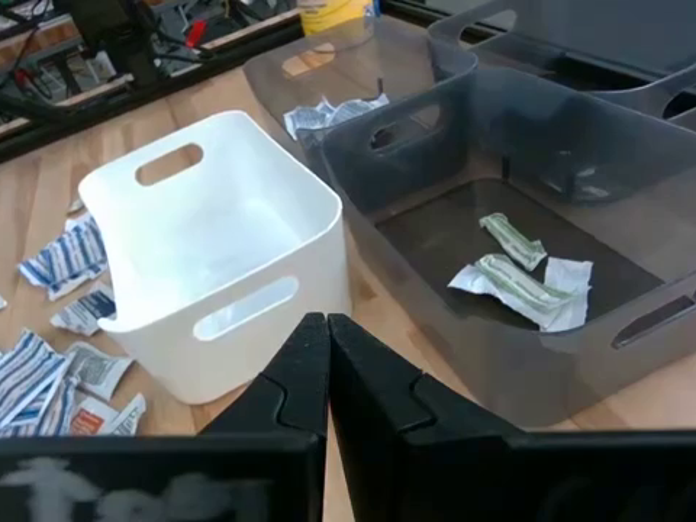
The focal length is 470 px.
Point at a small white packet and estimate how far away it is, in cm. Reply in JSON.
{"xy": [97, 369], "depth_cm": 31.1}
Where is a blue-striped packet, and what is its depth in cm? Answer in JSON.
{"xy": [13, 379], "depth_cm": 31.6}
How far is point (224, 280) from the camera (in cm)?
34.6
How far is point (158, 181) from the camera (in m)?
0.393
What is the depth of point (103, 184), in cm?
35.8
